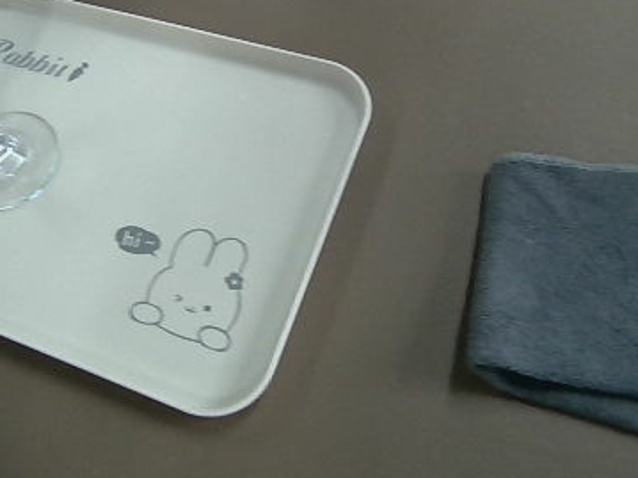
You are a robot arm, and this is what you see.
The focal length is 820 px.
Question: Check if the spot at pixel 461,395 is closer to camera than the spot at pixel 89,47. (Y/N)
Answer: Y.

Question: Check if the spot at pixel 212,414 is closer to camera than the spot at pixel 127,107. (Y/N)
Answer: Y.

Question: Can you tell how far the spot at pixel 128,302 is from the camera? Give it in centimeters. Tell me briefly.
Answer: It's about 45.2 centimetres away.

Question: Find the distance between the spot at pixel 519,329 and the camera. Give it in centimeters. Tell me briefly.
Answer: Close to 41.6 centimetres.

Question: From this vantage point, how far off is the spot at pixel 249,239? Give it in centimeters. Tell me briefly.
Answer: About 46.1 centimetres from the camera.

